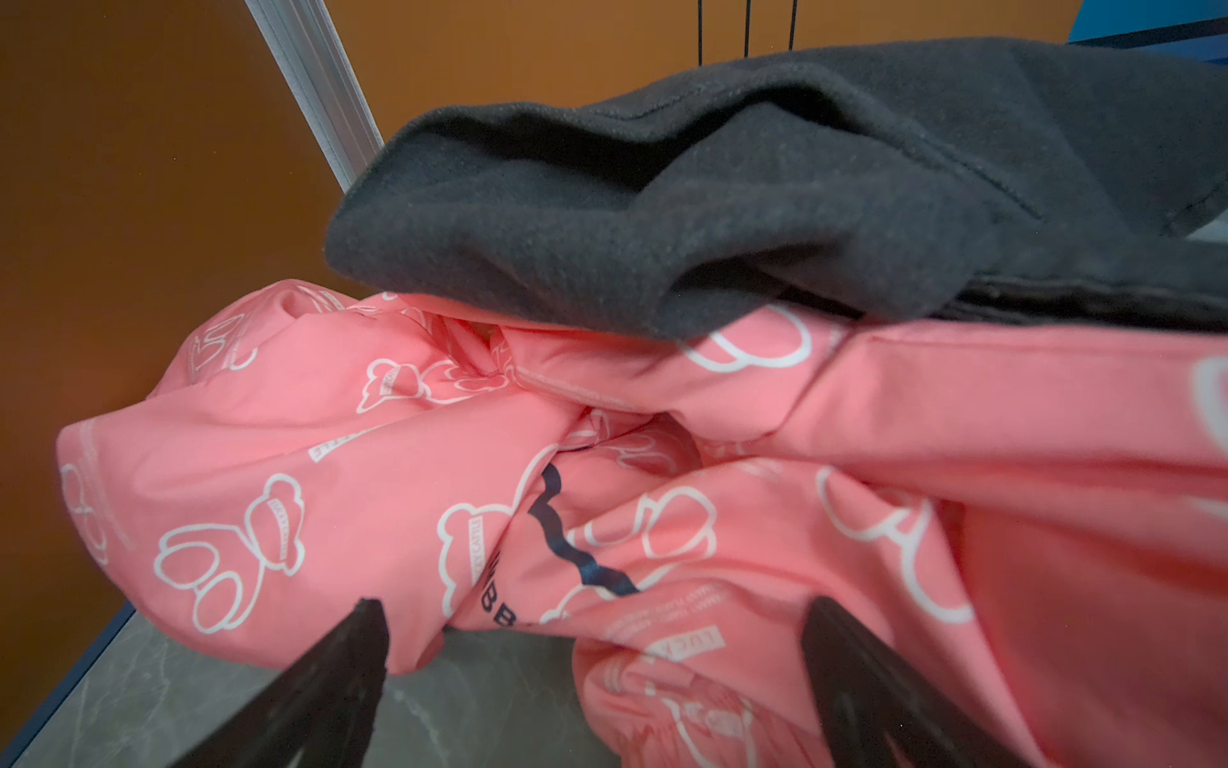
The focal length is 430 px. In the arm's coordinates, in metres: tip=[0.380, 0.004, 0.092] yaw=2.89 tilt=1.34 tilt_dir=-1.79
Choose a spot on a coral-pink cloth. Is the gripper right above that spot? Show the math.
Coral-pink cloth: at (978, 481)
Where the gripper would land: (609, 660)
Error right in the image ≈ 0.068 m
Error up in the image ≈ 0.004 m
Image right, in the arm's axes = (cos(yaw), sin(yaw)) = (cos(2.89), sin(2.89)) = (-0.969, 0.249)
Image up, in the arm's axes = (-sin(yaw), cos(yaw)) = (-0.249, -0.969)
Move = error right · image right + error up · image up = 0.068 · (-0.969, 0.249) + 0.004 · (-0.249, -0.969) = (-0.067, 0.013) m
Goal = tip + move = (0.380, 0.004) + (-0.067, 0.013) = (0.313, 0.017) m
Length of the move = √((-0.067)² + 0.013²) = 0.068 m
Lined up (within 0.02 m)? 0.068 ≥ 0.02, so no
